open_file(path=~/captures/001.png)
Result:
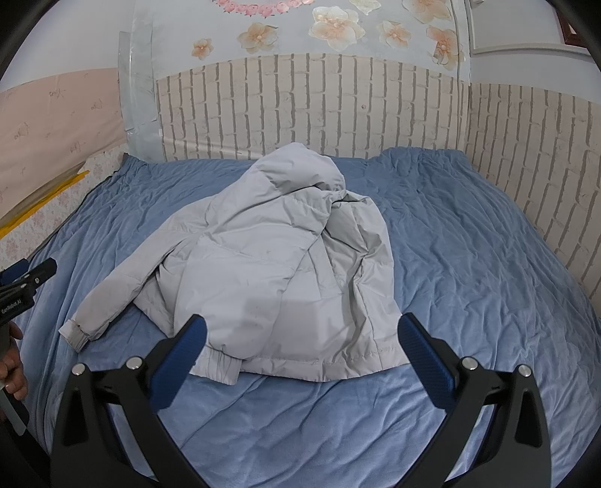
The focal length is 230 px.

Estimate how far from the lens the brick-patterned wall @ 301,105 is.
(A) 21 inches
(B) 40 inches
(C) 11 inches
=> (B) 40 inches
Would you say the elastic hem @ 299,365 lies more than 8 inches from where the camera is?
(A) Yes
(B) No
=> (A) Yes
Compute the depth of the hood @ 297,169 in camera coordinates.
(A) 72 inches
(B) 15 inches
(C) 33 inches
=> (B) 15 inches
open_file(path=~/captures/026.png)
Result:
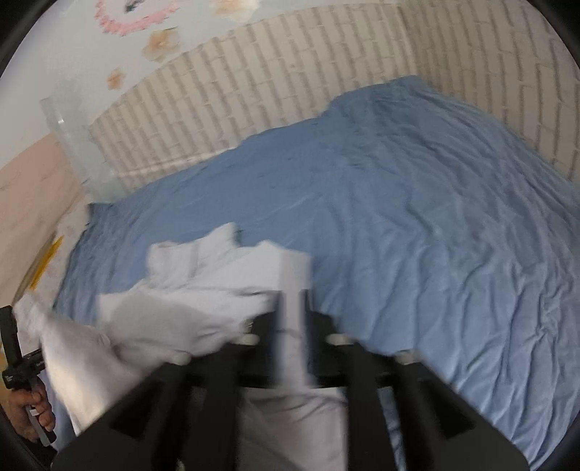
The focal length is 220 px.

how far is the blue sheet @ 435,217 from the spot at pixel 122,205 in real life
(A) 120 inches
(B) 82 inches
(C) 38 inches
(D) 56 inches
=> (D) 56 inches
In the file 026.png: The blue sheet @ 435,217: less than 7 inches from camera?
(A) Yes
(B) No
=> (B) No
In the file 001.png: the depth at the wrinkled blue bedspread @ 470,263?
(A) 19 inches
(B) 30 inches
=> (A) 19 inches
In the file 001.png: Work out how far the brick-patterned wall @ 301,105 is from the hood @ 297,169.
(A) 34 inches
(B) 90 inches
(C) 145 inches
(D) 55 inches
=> (A) 34 inches
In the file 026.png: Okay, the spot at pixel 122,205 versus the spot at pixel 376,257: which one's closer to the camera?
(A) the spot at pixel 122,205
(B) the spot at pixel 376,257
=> (B) the spot at pixel 376,257
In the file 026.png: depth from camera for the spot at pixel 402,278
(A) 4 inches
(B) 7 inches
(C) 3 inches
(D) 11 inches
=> (D) 11 inches
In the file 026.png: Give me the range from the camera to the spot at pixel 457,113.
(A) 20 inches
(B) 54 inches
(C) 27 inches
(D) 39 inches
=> (A) 20 inches
